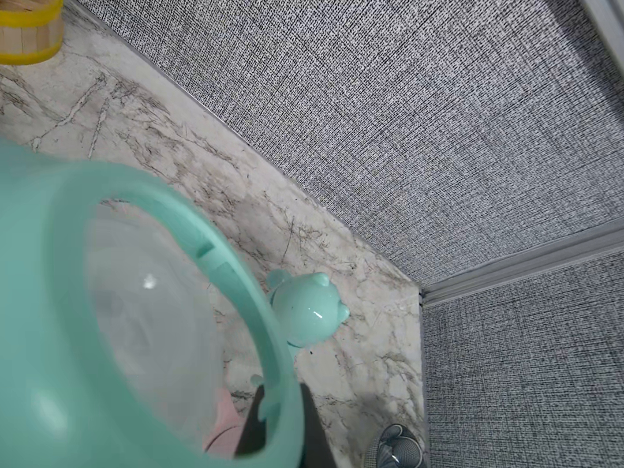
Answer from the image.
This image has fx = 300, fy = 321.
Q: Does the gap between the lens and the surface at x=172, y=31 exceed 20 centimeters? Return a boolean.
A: True
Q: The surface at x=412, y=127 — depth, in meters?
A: 0.517 meters
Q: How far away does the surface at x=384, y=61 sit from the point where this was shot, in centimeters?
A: 46.9 centimeters
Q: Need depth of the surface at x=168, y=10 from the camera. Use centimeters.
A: 46.4 centimeters
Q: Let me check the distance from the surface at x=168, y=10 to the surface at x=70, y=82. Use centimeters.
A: 19.0 centimeters
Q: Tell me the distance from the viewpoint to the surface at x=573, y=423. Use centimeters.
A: 52.1 centimeters
